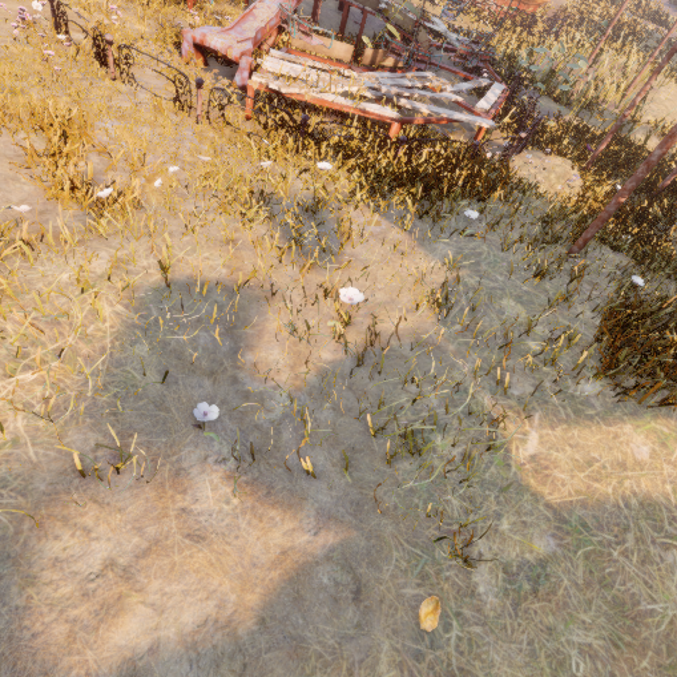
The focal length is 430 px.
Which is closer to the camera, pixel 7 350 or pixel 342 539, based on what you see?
pixel 342 539

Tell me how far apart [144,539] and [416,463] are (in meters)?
2.67

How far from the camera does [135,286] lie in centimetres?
503

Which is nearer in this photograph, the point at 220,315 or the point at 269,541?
the point at 269,541

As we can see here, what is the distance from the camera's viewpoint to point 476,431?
15.7 feet

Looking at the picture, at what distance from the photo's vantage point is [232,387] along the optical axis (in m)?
4.68

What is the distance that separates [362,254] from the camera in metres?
6.64

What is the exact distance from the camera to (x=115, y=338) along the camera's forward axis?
4519mm

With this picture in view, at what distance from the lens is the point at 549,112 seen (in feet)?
54.3

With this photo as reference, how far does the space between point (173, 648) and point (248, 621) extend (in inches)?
21.3

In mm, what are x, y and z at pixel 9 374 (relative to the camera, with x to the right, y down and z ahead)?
(-3094, 349, 3866)

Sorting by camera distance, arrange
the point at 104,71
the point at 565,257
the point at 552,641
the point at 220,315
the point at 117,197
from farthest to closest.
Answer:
1. the point at 104,71
2. the point at 565,257
3. the point at 117,197
4. the point at 220,315
5. the point at 552,641

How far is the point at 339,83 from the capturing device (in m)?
9.59

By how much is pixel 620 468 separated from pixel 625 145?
596 inches

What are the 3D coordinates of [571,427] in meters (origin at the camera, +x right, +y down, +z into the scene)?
(2.72, 1.07, 5.04)

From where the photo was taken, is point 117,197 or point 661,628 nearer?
point 661,628

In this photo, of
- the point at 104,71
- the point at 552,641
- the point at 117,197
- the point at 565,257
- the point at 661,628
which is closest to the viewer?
the point at 552,641

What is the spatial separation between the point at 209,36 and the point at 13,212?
6.26 m

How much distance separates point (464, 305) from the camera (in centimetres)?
623

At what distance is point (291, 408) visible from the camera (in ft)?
15.3

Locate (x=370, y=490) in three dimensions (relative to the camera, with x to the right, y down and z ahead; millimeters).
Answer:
(309, 1505, 4099)

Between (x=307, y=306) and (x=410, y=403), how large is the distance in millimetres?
2047

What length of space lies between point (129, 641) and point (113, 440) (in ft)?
5.53
